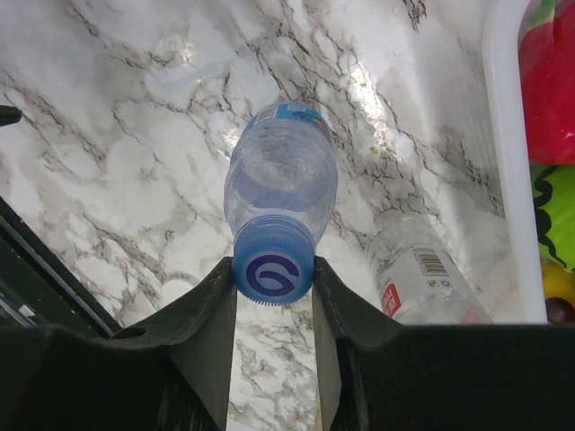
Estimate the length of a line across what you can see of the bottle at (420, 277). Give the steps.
Real span ≈ 5.8 cm
Opposite edges: (381, 303), (451, 258)
Span in pixels = √((451 − 381)² + (303 − 258)²) = 83 px
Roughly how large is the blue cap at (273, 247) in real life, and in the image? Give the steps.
Real span ≈ 3.4 cm
Opposite edges: (269, 304), (276, 216)
Span in pixels = √((276 − 269)² + (304 − 216)²) = 88 px
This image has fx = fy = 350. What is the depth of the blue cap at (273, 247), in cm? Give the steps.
Distance from the camera = focal length × real span / span in pixels = 350 × 3.4 / 88 = 13.5 cm
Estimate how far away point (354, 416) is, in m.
0.07
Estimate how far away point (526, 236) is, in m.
0.19
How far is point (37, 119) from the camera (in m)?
0.28
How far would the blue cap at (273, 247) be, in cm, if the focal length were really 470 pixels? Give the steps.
Distance from the camera = focal length × real span / span in pixels = 470 × 3.4 / 88 = 18.2 cm
